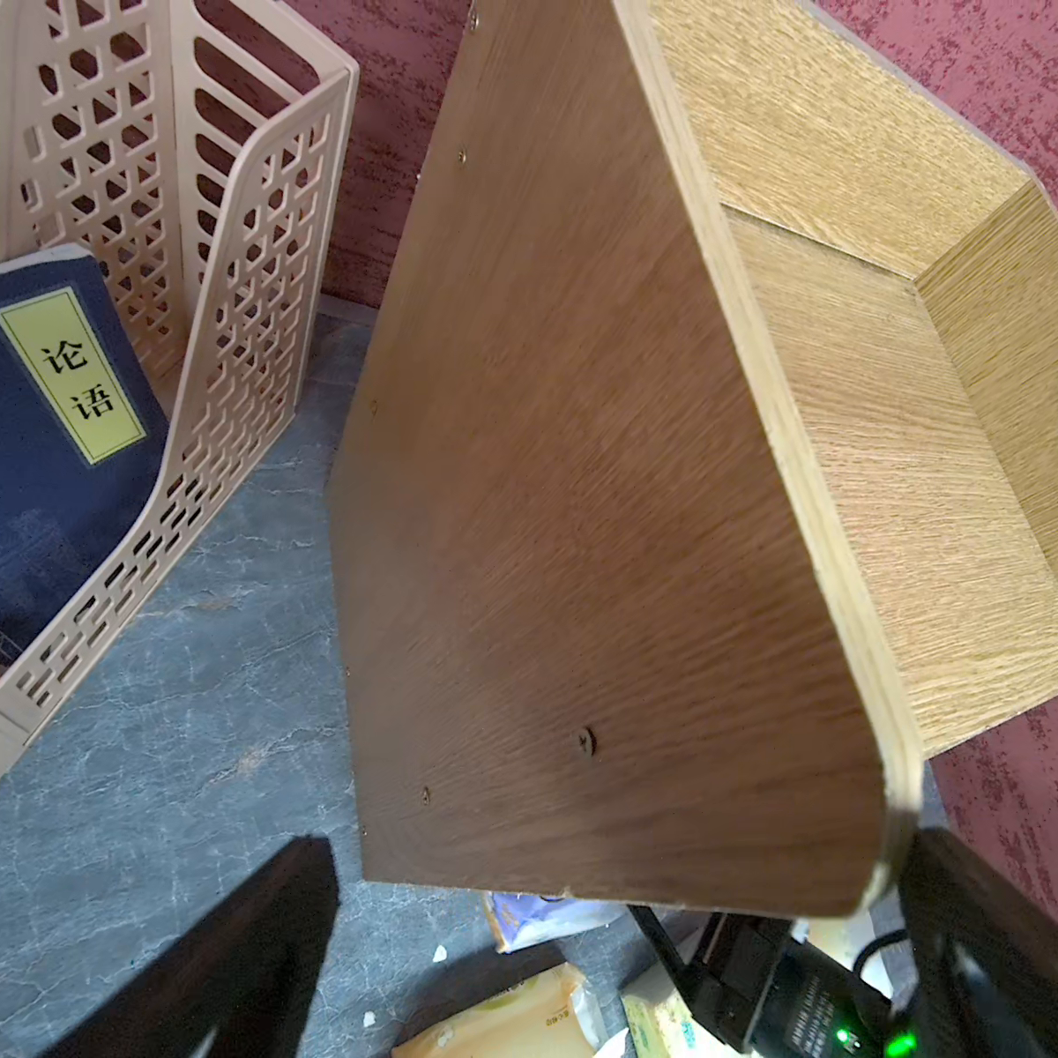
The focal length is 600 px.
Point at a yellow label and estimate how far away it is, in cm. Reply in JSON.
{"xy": [46, 324], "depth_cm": 27.2}
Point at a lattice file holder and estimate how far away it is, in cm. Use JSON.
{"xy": [169, 112], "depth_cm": 29.5}
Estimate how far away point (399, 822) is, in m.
0.30
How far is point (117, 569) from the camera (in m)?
0.32
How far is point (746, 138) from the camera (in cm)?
25.4
